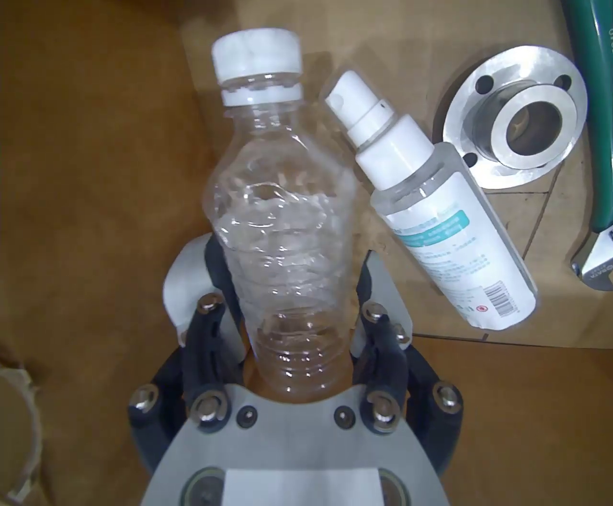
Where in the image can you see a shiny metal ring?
(517,125)

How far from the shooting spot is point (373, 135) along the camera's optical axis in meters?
0.09

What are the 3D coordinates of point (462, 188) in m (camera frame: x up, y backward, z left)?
(0.025, -0.084, -0.062)

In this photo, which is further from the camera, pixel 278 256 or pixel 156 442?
pixel 278 256

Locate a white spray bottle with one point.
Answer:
[449, 231]

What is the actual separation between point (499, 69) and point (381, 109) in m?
0.06

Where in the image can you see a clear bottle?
[277, 216]

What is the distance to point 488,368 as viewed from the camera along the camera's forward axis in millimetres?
153

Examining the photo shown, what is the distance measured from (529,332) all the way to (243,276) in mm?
195

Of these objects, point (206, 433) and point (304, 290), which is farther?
point (304, 290)

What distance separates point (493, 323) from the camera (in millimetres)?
109

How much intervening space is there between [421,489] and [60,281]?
4.69 inches

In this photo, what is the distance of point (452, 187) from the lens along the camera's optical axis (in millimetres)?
84

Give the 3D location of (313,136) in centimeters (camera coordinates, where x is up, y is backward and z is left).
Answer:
(4.7, -9.1, -0.6)

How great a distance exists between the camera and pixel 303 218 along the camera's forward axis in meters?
0.09

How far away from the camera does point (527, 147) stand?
0.309 ft

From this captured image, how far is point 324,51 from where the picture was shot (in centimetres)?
9.9

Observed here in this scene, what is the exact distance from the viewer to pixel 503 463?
109mm

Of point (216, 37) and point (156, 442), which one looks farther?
point (216, 37)

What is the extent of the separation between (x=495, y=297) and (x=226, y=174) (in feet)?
0.42
